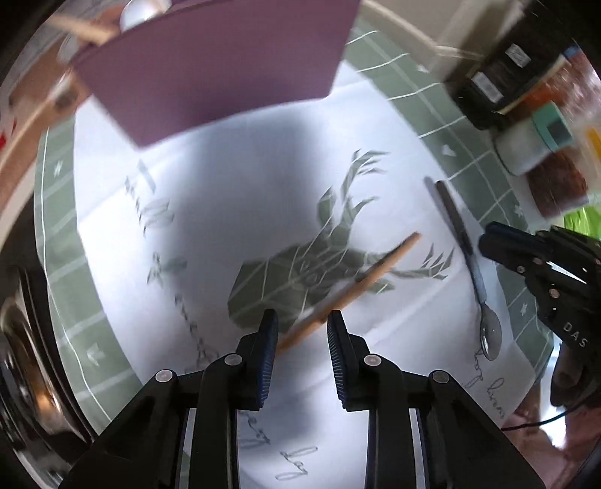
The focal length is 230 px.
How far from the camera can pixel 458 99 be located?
0.186 m

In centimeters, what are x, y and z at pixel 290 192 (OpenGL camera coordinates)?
(-0.7, 4.2, -15.1)

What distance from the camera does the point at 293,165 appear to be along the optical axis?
15.4 cm

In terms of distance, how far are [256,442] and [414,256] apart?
173mm

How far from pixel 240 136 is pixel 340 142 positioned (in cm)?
7.6

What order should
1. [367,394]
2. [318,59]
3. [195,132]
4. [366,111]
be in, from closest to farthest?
[367,394]
[318,59]
[195,132]
[366,111]

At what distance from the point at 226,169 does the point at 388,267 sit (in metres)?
0.130

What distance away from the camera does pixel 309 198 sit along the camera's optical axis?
0.499 feet

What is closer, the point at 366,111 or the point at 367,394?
the point at 367,394

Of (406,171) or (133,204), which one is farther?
(406,171)

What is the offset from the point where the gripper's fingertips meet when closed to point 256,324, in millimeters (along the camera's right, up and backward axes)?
(-27, -8, -6)

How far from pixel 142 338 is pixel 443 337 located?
8.62 inches

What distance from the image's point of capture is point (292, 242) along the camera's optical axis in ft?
0.479

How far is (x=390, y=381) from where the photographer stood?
6.3 cm

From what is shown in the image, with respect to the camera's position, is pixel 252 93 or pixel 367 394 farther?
pixel 252 93

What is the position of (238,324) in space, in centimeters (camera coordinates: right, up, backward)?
(-3.9, -4.3, -13.6)

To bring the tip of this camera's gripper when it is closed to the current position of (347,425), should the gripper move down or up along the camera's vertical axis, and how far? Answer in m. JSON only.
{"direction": "down", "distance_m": 0.085}

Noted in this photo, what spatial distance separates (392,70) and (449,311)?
244 millimetres

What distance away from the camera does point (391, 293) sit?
5.73 inches

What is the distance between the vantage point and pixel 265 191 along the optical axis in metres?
0.149

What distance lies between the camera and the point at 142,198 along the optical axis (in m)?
0.138

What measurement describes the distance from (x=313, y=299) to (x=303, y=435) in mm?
98

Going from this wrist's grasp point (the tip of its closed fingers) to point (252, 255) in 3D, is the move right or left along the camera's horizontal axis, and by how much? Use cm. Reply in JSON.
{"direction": "left", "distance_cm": 3.0}

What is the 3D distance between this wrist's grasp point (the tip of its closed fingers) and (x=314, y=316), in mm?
13

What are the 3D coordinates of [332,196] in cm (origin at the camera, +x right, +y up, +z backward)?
(2.2, 3.9, -15.4)

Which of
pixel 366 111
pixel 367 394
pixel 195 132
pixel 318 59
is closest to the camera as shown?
pixel 367 394

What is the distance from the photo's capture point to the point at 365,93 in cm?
17.4
